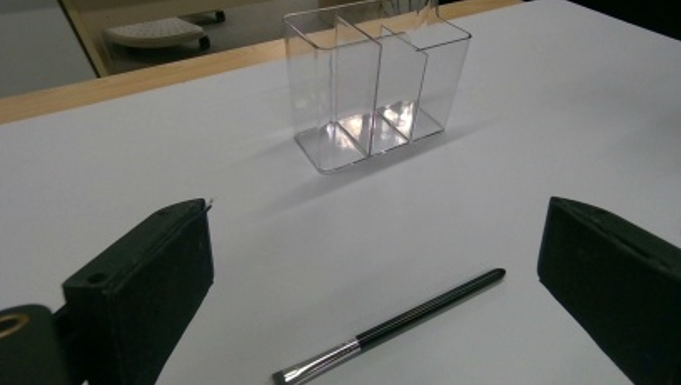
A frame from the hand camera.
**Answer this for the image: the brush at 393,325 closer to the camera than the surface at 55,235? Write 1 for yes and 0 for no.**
1

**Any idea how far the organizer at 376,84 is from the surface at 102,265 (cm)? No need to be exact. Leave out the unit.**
21

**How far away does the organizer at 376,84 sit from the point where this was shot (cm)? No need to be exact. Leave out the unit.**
24

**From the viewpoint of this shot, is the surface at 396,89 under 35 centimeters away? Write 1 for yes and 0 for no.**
1

